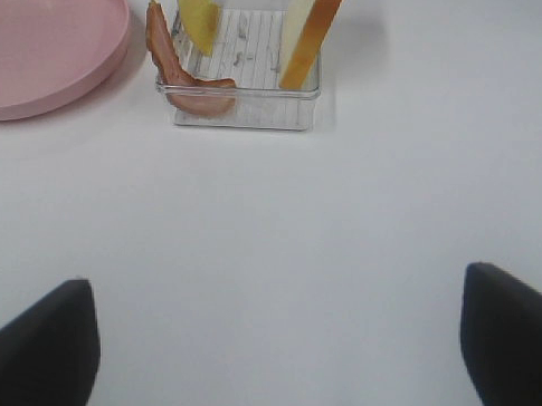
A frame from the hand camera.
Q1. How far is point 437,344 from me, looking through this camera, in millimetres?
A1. 363 mm

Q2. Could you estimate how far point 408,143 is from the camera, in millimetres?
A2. 462 mm

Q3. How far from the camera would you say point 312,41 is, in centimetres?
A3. 44.7 cm

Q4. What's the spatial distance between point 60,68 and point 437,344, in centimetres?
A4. 39.8 cm

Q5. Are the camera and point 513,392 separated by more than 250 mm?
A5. nope

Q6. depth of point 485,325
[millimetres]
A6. 110 mm

